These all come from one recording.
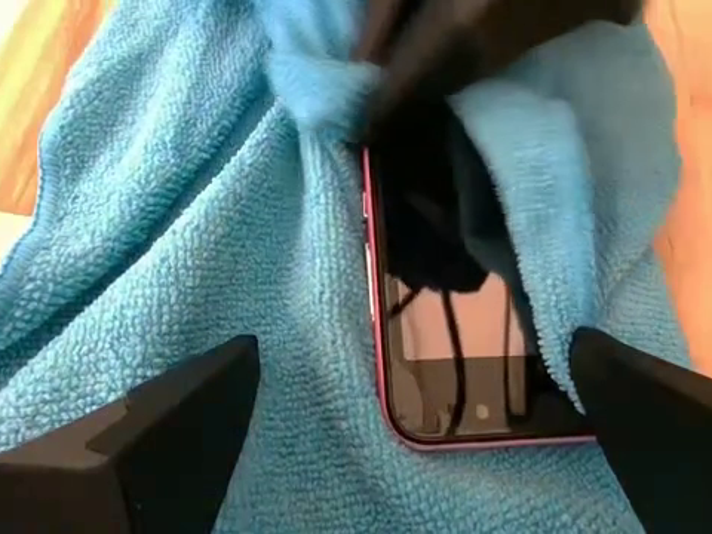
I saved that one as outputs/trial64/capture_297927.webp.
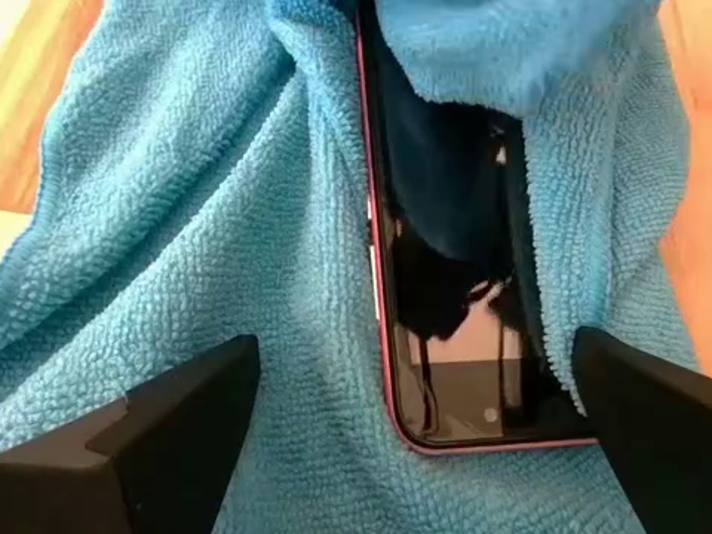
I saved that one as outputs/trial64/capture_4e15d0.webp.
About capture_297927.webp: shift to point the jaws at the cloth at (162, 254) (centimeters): 6 to the left, then 2 up
